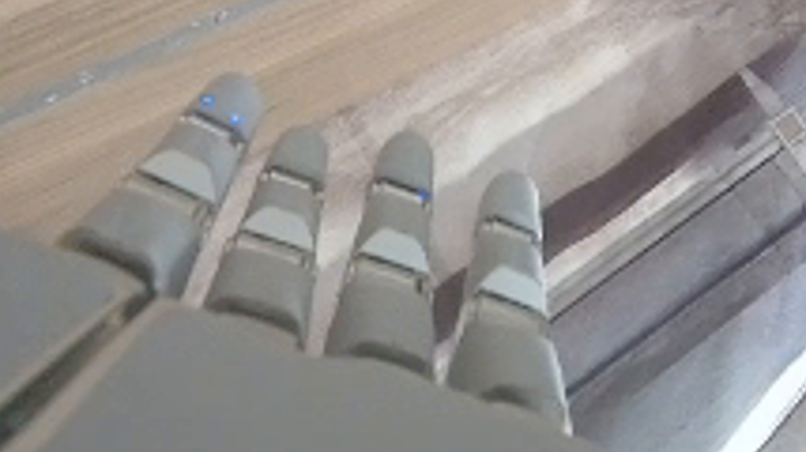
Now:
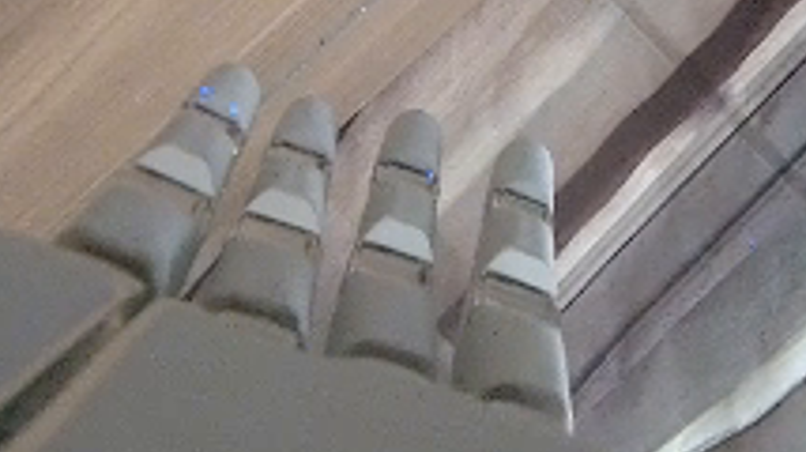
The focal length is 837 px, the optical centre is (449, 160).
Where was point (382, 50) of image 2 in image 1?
[95, 173]
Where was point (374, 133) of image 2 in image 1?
hidden
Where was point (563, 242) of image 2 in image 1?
out of view
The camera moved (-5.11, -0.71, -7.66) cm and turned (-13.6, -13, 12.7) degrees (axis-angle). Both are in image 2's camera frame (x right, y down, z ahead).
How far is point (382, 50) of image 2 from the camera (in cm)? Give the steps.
Same point in image 1: (95, 173)
Lens distortion: small, but non-square pixels can throw off triangulation
Depth ~ 58.9 cm
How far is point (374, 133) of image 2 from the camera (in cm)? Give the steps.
Same point in image 1: hidden, so can't triangulate
Depth ~ 71.7 cm
